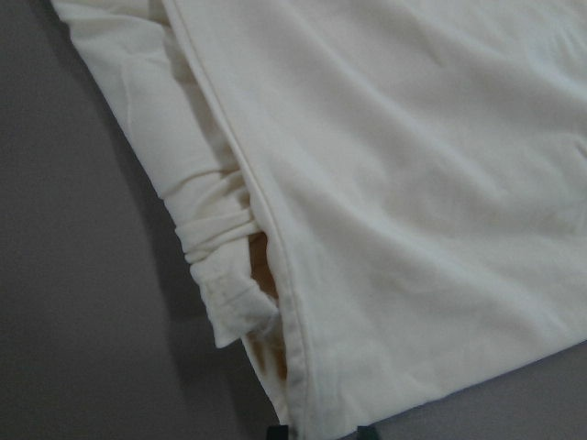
Of the surface at (271, 210) and the surface at (401, 399), the one farther from the camera is the surface at (401, 399).
From the lens, the surface at (367, 366) is about 0.164 m away.
The distance from the camera to the surface at (68, 131) comes out to 0.165 m.
From the lens, the surface at (229, 364) is about 0.170 m away.
Looking through the camera, the surface at (83, 393) is about 0.157 m away.
The real-world distance between the surface at (68, 131) and the surface at (229, 364) is approximately 0.111 m.
The distance between the lens and the surface at (18, 374) is 0.152 m.
